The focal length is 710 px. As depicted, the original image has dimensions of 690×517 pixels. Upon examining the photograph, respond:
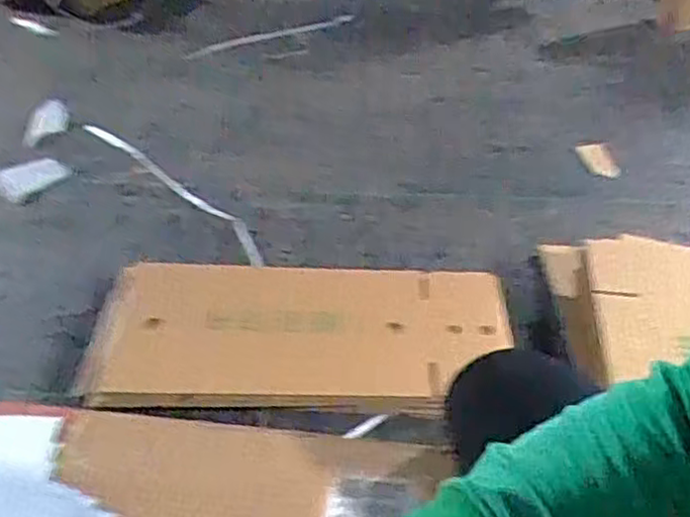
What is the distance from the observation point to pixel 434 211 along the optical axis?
51.95 inches

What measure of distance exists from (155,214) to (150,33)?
86.1 cm

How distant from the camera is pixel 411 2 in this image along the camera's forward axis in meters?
2.17

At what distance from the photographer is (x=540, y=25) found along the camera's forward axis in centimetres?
207.7

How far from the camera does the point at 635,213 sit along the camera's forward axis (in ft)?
4.37

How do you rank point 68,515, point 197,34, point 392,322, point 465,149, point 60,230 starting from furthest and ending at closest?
1. point 197,34
2. point 465,149
3. point 60,230
4. point 392,322
5. point 68,515

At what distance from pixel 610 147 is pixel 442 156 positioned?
0.42m

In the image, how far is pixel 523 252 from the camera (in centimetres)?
131.5

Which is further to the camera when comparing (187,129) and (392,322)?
(187,129)

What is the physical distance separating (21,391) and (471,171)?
1003mm

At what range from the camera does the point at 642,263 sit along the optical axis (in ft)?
3.70

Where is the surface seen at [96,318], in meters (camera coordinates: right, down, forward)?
(-0.365, 0.088, 1.061)

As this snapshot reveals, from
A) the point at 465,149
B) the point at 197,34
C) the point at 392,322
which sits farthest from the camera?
the point at 197,34

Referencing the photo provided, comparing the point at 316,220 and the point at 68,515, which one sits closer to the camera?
the point at 68,515

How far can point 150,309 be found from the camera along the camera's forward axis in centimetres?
102.5

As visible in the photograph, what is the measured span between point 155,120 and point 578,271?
96.8cm

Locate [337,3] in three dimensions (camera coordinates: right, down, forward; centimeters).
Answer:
(-2.2, -83.1, 230.2)

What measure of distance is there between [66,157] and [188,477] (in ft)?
2.94

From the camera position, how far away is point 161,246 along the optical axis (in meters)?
1.18

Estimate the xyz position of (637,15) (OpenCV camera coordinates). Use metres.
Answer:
(0.890, -0.739, 2.097)

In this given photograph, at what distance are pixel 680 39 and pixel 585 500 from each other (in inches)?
82.78

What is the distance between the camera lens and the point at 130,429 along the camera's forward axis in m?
0.66

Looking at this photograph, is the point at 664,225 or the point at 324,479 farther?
the point at 664,225
